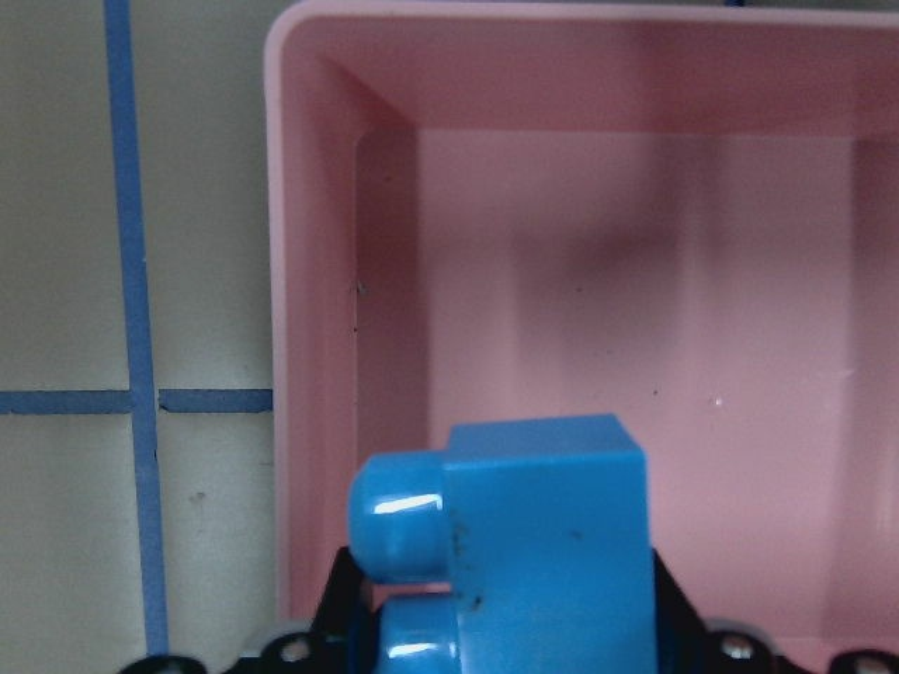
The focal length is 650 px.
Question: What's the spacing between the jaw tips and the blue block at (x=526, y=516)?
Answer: 4.0 centimeters

